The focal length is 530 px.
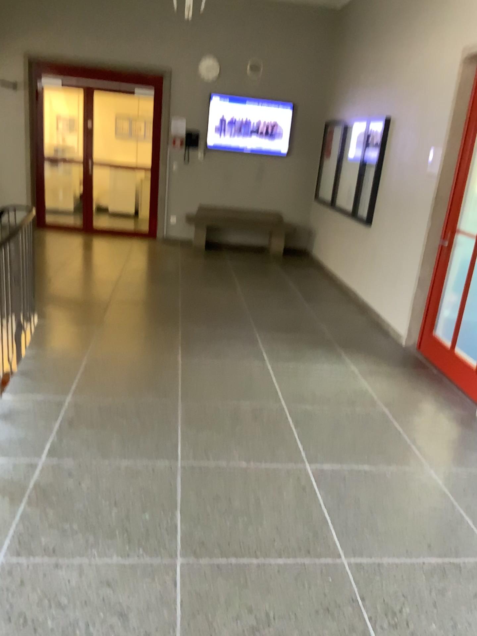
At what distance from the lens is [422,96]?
15.2 ft

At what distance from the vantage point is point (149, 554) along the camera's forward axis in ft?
6.93

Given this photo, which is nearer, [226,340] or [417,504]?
[417,504]

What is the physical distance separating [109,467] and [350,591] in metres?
1.24

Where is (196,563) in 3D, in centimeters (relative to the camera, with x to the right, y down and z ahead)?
(-16, 99, 209)

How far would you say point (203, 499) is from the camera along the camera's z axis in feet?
8.04

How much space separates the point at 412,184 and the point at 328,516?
3.35m

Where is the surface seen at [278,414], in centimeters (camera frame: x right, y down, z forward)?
(25, 64, 326)

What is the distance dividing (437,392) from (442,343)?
67 centimetres

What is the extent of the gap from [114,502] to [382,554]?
1.18 meters

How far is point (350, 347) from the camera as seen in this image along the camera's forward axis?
175 inches

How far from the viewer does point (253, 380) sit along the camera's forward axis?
12.1ft

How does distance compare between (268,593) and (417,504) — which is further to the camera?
(417,504)

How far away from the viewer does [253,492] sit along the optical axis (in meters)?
2.54

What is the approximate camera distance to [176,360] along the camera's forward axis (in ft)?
12.7

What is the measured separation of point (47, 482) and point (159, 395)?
1004 millimetres

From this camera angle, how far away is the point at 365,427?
322 centimetres

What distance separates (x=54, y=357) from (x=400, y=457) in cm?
235

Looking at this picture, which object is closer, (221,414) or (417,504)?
(417,504)

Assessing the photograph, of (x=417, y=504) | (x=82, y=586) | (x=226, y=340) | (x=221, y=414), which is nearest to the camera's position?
(x=82, y=586)

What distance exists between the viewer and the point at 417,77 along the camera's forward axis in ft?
15.6

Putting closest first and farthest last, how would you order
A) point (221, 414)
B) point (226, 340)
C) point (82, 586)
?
point (82, 586) < point (221, 414) < point (226, 340)

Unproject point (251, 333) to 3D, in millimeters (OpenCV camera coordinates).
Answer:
(114, 187, 4539)
